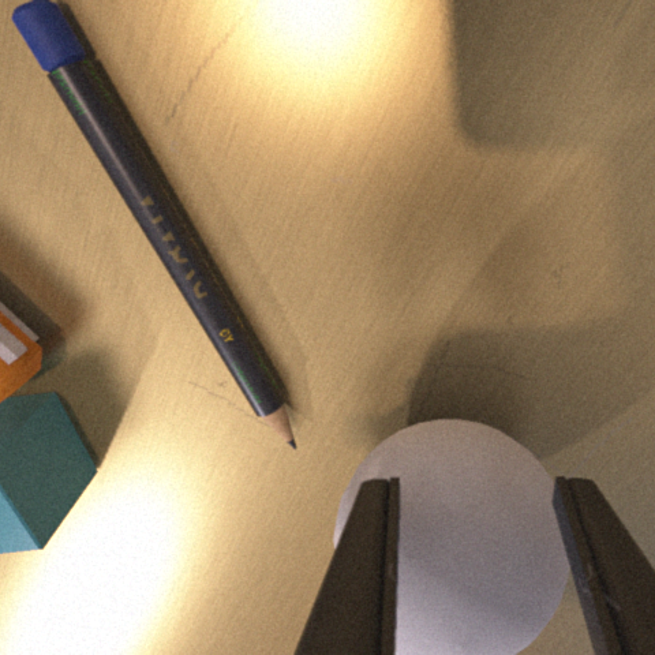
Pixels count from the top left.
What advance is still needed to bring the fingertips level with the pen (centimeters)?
The pen is 3 cm ahead.
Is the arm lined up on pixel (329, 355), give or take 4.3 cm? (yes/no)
yes
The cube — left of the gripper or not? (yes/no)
yes
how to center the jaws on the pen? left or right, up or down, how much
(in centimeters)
6 cm to the left and 4 cm up in the gripper frame.
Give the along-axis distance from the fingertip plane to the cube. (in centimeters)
Still 2 cm.
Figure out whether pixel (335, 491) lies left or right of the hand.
Left, as far as I can tell.
